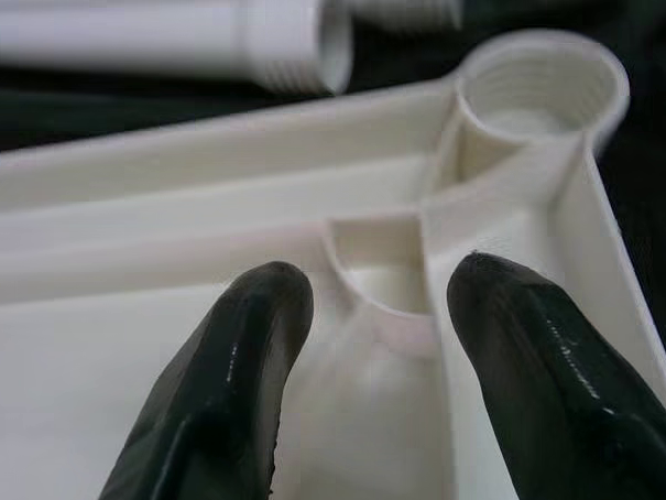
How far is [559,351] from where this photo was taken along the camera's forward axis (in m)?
0.060

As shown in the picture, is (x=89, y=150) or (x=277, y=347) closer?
(x=277, y=347)

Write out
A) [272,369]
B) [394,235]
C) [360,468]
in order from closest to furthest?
[272,369] → [360,468] → [394,235]

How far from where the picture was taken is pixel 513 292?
7.3 cm

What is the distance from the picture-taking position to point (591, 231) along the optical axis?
5.18 inches

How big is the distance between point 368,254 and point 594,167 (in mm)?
76

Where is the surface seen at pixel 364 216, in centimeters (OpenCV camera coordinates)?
(1.0, -1.1, 14.5)

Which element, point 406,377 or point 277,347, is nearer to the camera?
point 277,347

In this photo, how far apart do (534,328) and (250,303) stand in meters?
0.044

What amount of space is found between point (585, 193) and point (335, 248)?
0.264ft

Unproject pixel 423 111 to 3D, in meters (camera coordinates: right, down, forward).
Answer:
(0.032, -0.049, 0.159)

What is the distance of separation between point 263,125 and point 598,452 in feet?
0.471

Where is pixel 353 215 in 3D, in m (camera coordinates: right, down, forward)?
(0.007, -0.011, 0.147)

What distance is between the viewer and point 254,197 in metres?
0.174

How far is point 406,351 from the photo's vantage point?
129 millimetres

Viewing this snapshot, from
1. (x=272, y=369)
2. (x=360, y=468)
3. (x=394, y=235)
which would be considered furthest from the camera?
(x=394, y=235)

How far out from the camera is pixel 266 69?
19.4cm

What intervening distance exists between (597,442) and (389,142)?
0.420 feet

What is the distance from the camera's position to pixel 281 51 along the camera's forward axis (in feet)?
0.607

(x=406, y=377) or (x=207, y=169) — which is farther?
(x=207, y=169)

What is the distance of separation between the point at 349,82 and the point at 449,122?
0.066m

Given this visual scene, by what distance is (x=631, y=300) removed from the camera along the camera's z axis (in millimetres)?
113

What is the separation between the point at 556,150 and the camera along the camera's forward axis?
14.1 centimetres
